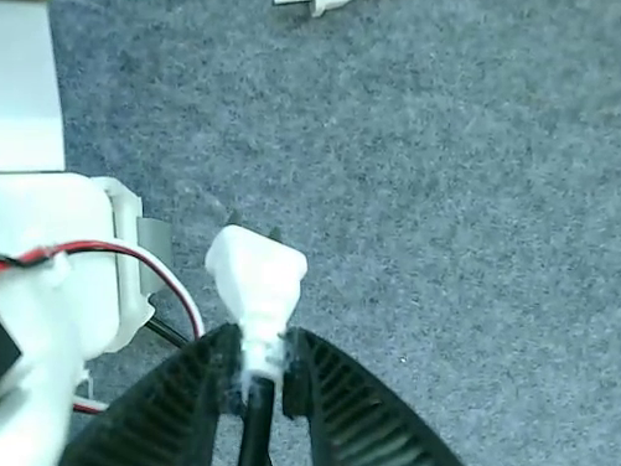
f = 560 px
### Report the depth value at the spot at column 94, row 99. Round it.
22 cm.

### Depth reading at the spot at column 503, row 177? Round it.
24 cm.

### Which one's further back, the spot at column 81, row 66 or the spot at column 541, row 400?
The spot at column 541, row 400.

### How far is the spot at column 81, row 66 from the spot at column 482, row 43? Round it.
16 cm.

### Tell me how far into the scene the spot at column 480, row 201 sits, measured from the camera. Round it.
24 cm.

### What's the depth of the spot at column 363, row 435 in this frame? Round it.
9 cm.

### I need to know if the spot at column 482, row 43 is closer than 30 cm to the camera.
Yes.

